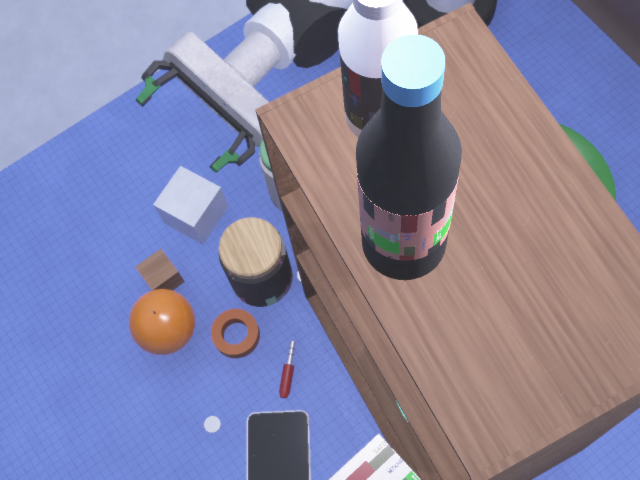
Prompt: Checking: how far is the jar at pixel x=255, y=261 from my camera right now, in millimeters? Roughly is fine. Reply in plain English.
Response: I'd estimate 1017 millimetres.

Prompt: Estimate the camera's range to the cube at pixel x=191, y=205. I need it in millimeters. Roughly is fine. Reply in plain English.
Response: Looks like 1107 millimetres.

Prompt: Which is closer to the camera if you compare the surface at x=483, y=307 and the surface at x=305, y=76? Reply in plain English.
Response: Going with the surface at x=483, y=307.

Prompt: What is the depth value of the bottle at pixel x=408, y=164, in millimeters? Roughly is fine. Reply in plain English.
Response: Somewhere near 484 millimetres.

Prompt: Along the viewing direction, how far away is the surface at x=90, y=20, in millimeters? Roughly is fine. Reply in plain English.
Response: Looks like 2023 millimetres.

Prompt: Find the real distance, not the image one, between the jar at pixel x=255, y=261 and the bottle at pixel x=408, y=164. I need it in millimeters. Roughly is fine. Reply in plain English.
Response: Close to 550 millimetres.

